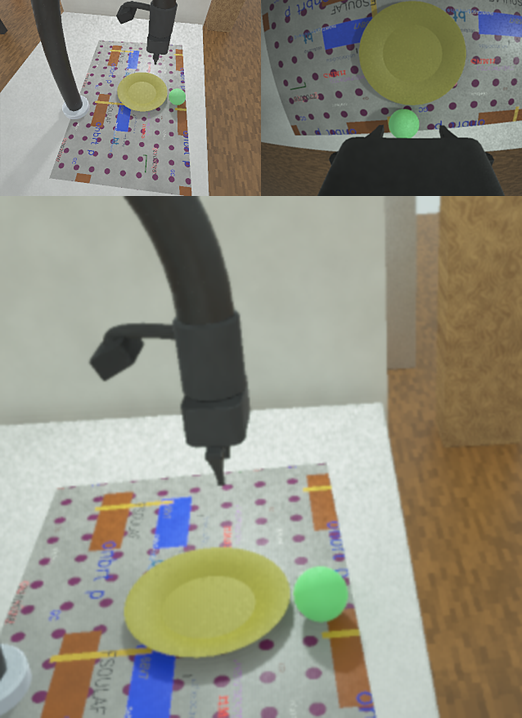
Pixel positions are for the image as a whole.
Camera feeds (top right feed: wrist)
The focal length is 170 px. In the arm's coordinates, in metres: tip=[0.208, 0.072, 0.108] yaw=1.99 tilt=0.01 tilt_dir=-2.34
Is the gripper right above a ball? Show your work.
Ball: at (404, 124)
Spot straight below the gripper: (412, 75)
Gap right in the picture ~ -0.013 m
Gap up in the picture ~ -0.071 m
Picture right, in the arm's axes = (cos(yaw), sin(yaw)) = (cos(1.99), sin(1.99)) = (-0.407, 0.913)
Picture up, in the arm's axes = (-sin(yaw), cos(yaw)) = (-0.913, -0.407)
Move = gap right * picture right + gap up * picture up = -0.013 * (-0.407, 0.913) + (-0.071) * (-0.913, -0.407) = (0.070, 0.017) m
New position = tip + move = (0.208, 0.072) + (0.070, 0.017) = (0.278, 0.089) m
Length of the move = sqrt(0.070**2 + 0.017**2) = 0.072 m
Lined up (within 0.02 m)? 0.072 >= 0.02, so no
